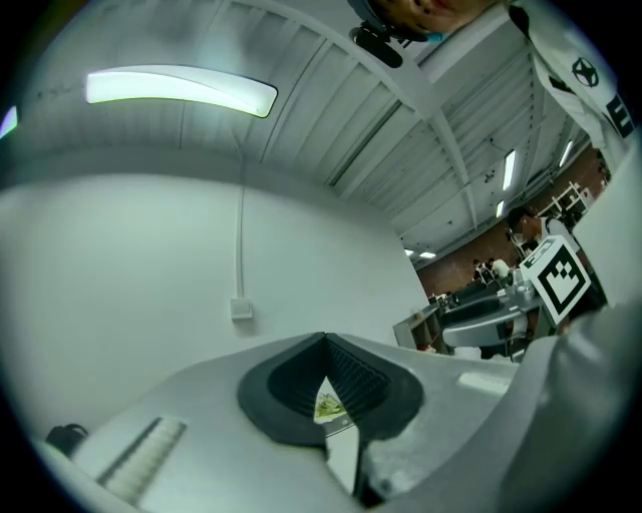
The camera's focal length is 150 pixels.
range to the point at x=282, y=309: 27.2 inches
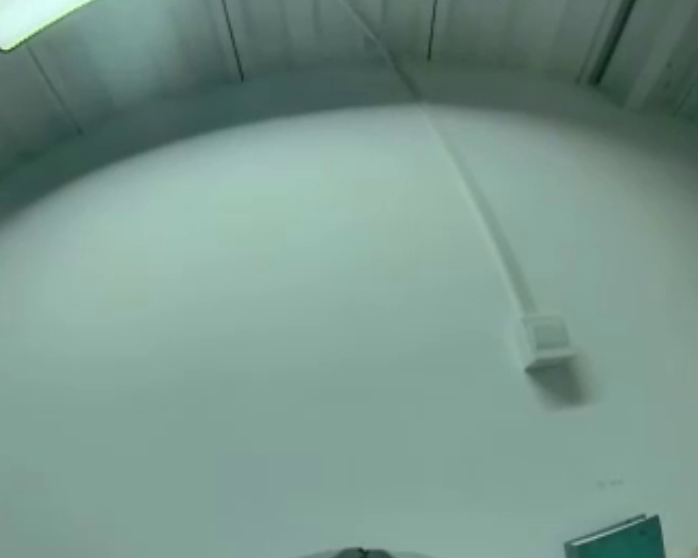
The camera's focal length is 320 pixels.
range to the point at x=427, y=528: 14.0 inches
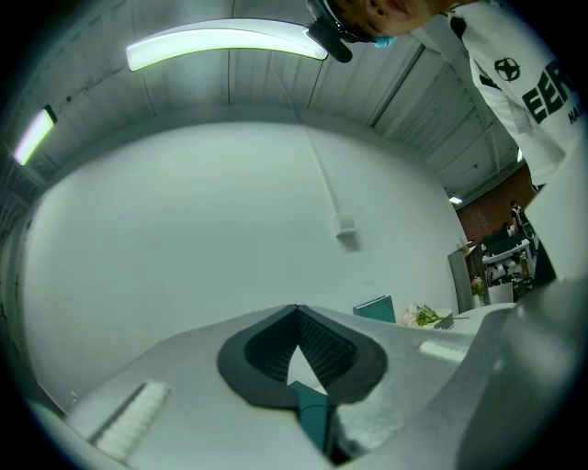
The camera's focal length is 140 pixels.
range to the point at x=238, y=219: 19.7 inches
